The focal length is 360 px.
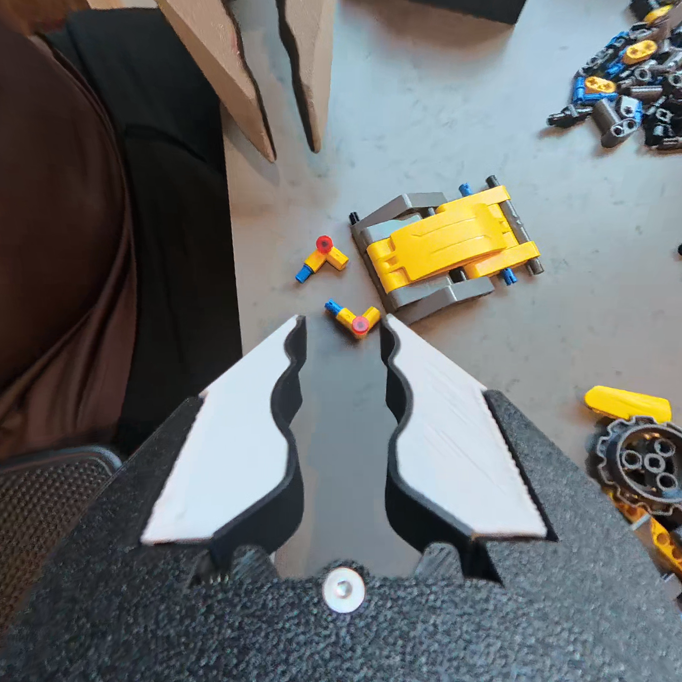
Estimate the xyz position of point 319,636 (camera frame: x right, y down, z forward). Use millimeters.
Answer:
(-3, 38, 45)

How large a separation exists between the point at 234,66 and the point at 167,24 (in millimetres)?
284

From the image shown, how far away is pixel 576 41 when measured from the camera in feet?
0.690

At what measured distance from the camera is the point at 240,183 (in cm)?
19.1

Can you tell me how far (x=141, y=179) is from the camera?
30.0 cm

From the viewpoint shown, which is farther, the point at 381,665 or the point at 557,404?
the point at 557,404

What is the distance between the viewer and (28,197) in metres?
0.206

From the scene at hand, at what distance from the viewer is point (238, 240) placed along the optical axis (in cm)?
18.5

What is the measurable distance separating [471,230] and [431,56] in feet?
0.378

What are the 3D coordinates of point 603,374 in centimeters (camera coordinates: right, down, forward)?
(12.5, 1.6, 17.1)

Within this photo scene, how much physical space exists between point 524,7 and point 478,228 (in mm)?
153

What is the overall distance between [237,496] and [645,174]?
24.8 cm

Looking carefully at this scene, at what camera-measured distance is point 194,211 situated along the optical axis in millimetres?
303

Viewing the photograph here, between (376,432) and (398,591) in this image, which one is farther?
(376,432)

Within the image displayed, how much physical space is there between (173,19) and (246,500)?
165 millimetres

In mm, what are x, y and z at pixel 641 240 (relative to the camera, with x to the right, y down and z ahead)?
(153, -51, 186)

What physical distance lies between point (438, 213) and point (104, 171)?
0.235 m

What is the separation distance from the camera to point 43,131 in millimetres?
222

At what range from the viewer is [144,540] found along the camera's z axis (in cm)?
6.1

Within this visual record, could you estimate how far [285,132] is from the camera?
0.197 meters

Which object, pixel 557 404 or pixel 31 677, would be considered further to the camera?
pixel 557 404
